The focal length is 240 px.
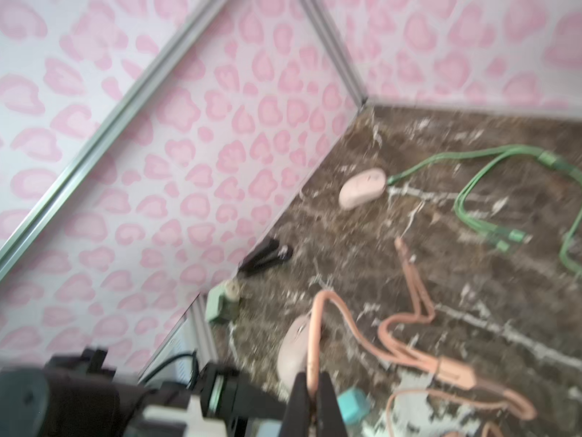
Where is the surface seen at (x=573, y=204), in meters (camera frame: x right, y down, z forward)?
(0.358, -0.017, 0.281)

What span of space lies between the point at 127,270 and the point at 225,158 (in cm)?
35.5

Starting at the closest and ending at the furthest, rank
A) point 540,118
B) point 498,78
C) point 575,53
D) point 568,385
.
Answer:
point 568,385
point 575,53
point 540,118
point 498,78

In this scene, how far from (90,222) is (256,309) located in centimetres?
40.4

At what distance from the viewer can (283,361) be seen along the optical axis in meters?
0.413

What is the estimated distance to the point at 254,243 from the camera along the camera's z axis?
0.774 m

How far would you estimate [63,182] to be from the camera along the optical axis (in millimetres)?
493

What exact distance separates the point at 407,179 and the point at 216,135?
1.480ft

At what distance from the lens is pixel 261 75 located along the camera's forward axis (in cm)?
60.4

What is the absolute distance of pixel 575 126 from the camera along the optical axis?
0.319 metres

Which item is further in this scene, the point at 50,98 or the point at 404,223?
the point at 50,98

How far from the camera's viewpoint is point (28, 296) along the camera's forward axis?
570 millimetres

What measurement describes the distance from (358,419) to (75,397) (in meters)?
0.313

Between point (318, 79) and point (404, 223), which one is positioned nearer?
point (404, 223)

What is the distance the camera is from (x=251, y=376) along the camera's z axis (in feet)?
1.584

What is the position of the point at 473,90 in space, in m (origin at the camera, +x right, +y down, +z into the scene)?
(0.359, -0.233, 0.451)

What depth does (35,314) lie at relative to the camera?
589 millimetres
